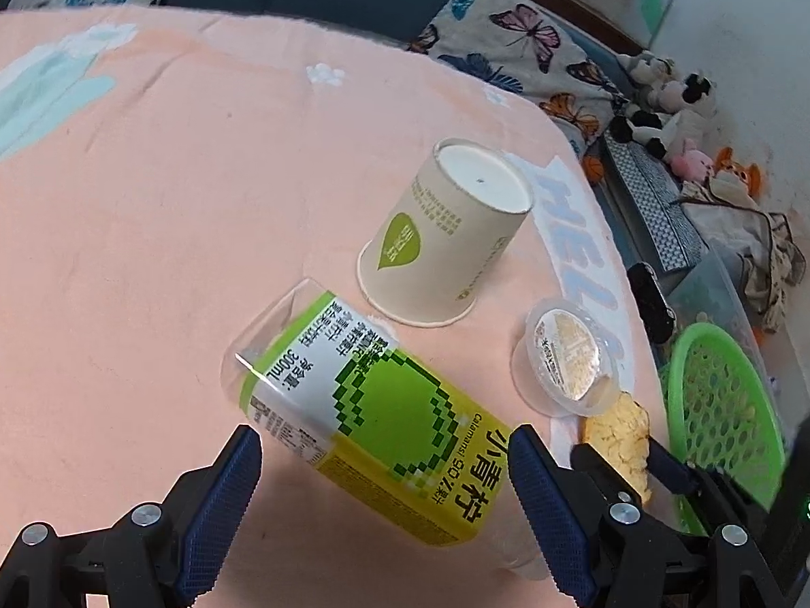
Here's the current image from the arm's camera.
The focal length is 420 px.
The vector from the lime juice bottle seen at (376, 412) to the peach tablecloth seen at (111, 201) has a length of 19.3 centimeters.
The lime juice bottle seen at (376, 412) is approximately 5.8 centimeters in width.
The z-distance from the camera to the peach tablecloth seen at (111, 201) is 19.9 centimeters.
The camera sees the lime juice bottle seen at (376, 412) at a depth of 14.4 centimeters.
